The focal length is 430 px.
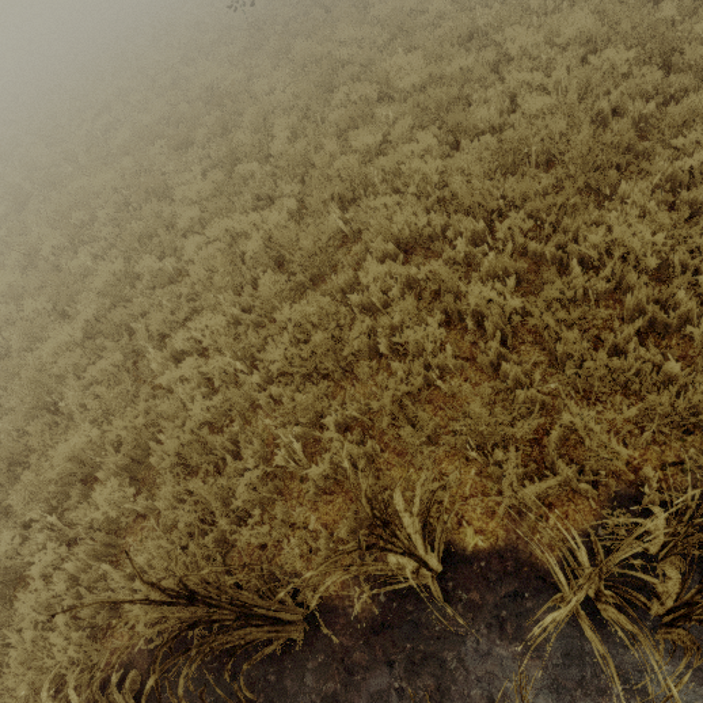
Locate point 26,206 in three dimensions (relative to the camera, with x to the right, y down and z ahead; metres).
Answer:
(-9.48, -4.27, 12.71)

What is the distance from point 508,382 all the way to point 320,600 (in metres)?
2.48

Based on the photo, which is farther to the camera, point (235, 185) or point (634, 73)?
point (235, 185)

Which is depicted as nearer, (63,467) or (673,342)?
(673,342)

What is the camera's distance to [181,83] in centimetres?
1525

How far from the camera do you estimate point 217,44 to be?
52.2ft

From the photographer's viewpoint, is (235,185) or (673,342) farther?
(235,185)

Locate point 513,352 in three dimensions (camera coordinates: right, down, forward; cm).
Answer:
(166, -1, 440)

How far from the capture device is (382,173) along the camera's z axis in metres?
6.53

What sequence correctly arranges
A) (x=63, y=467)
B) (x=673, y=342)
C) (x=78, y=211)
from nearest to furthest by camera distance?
(x=673, y=342)
(x=63, y=467)
(x=78, y=211)

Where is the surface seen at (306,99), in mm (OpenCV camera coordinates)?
(-993, -5593, 9301)

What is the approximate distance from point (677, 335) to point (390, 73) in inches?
305

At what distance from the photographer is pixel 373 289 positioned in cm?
508

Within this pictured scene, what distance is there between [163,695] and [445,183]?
21.2 ft

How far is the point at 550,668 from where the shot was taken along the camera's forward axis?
304 cm

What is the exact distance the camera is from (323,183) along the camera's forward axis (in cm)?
695

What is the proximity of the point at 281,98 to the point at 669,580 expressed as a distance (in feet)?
36.0

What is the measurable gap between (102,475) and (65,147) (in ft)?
50.1

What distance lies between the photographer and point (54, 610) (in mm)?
4561

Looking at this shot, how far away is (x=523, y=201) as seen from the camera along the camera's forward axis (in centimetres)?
525

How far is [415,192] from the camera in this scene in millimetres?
6047

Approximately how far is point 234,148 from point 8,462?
681 centimetres

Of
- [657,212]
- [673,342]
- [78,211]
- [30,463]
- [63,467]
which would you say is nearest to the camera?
[673,342]
